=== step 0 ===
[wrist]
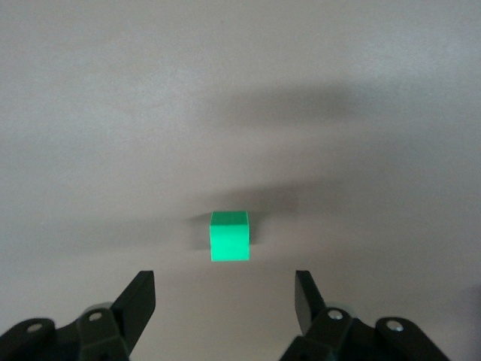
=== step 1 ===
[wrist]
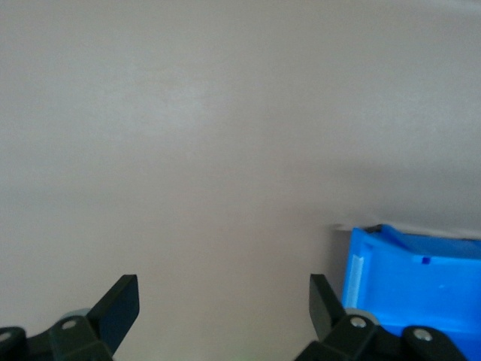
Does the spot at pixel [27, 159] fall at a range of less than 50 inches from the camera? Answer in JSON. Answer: {"value": true}
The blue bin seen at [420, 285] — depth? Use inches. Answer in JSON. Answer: {"value_in": 23.5}
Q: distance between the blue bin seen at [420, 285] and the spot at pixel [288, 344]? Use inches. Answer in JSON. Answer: {"value_in": 12.1}
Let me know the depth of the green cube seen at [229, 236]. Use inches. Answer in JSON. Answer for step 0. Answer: {"value_in": 9.9}
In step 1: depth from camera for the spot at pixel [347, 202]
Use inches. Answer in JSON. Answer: {"value_in": 22.9}
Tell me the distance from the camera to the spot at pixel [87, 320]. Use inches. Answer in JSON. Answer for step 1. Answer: {"value_in": 4.2}
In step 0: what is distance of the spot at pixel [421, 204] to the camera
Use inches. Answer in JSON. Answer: {"value_in": 11.4}
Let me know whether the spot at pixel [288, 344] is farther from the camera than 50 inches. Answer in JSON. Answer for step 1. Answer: {"value": false}
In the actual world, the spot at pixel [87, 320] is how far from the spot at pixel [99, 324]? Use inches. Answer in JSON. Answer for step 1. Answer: {"value_in": 0.3}
